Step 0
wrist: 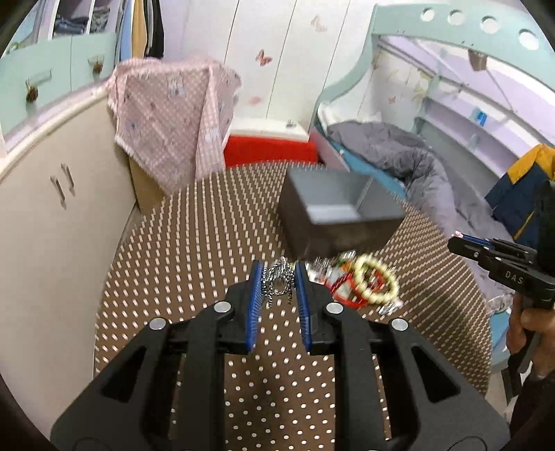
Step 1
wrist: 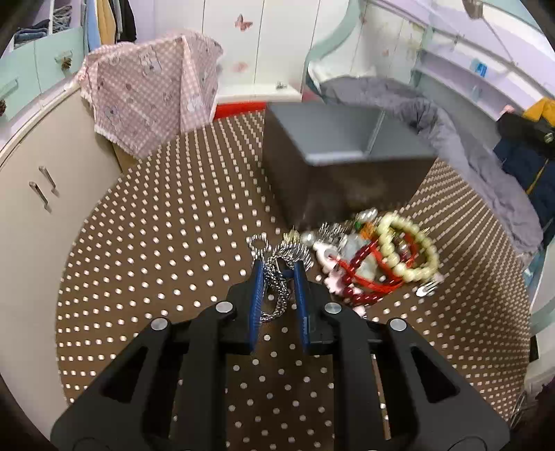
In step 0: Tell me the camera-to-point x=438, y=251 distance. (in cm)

30.3 cm from the camera.

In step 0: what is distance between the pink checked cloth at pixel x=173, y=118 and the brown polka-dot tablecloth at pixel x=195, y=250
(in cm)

Approximately 79.7 cm.

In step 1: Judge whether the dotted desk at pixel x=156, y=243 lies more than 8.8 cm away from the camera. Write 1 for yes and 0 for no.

1

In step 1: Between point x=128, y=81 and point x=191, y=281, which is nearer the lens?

Point x=191, y=281 is in front.

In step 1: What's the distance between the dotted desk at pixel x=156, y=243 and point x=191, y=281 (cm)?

I get 4.5 cm.

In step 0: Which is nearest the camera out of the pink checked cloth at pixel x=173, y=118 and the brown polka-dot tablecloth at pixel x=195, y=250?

It's the brown polka-dot tablecloth.

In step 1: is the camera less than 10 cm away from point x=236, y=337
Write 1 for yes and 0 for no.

1

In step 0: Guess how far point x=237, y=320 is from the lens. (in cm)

Depth: 7.3 cm.

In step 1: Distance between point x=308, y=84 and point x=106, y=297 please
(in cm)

Straight line: 164.7 cm.

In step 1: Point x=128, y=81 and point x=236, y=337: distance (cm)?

Roughly 95.0 cm in a straight line.

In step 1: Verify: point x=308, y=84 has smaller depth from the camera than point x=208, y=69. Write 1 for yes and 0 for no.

0

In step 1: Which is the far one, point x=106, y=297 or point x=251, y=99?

Probably point x=251, y=99.

